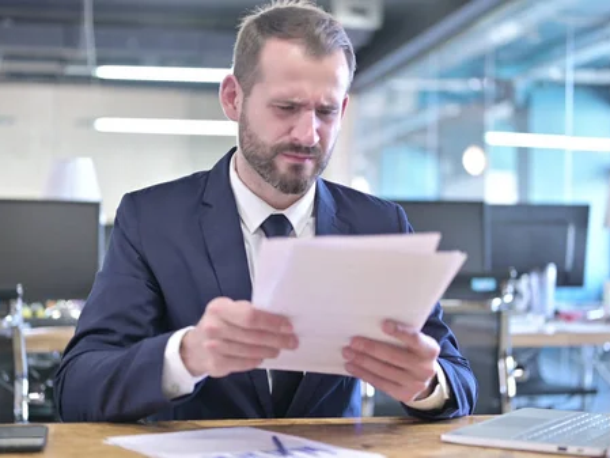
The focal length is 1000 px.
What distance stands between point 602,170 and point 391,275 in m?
6.04

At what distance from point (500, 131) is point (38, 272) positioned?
5.43 meters

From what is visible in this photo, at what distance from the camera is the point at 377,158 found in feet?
41.0

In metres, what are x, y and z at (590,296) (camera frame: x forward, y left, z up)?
(6.70, -1.91, -0.46)

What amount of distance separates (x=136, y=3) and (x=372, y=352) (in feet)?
33.3

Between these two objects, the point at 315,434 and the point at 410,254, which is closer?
the point at 410,254

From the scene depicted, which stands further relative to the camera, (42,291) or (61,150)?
(61,150)

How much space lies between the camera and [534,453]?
144cm

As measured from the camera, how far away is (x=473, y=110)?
369 inches

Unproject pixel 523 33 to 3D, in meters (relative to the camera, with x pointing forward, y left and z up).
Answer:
(8.29, -1.81, 1.62)

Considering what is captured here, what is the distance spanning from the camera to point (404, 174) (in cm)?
1152

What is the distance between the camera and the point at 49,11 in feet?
36.3

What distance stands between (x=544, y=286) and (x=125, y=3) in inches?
283

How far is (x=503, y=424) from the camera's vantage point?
1.63 metres

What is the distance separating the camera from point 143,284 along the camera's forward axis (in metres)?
1.80

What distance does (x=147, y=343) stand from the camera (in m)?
1.60

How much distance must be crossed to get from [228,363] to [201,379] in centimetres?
21

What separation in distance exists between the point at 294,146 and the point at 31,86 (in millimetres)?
11949

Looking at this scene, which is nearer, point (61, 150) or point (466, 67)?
point (466, 67)

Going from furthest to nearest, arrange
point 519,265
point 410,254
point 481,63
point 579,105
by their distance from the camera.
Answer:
point 481,63, point 579,105, point 519,265, point 410,254

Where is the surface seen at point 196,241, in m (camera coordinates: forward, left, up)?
(1.83, 0.20, -0.02)

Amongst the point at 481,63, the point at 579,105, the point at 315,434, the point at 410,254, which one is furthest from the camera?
the point at 481,63

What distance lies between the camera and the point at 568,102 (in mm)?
7496
